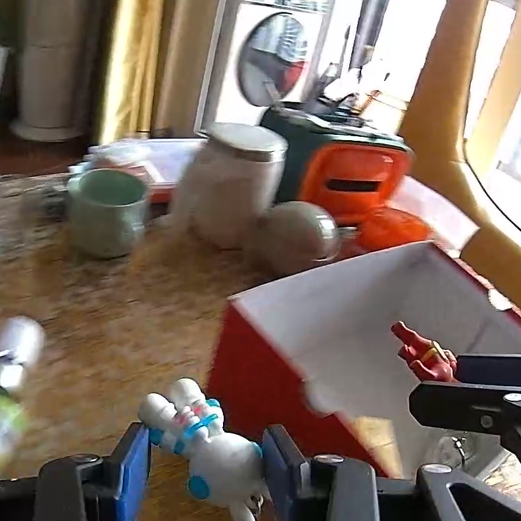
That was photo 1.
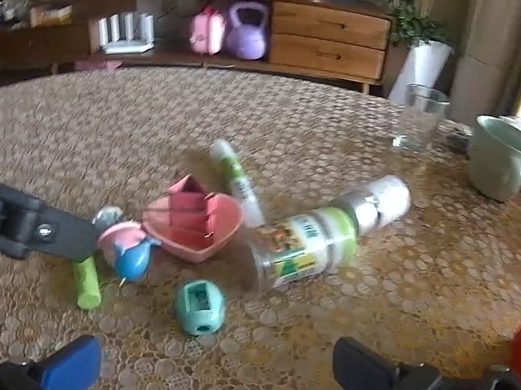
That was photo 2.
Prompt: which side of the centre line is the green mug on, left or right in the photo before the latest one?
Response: Left

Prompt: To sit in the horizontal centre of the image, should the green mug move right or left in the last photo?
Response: Left

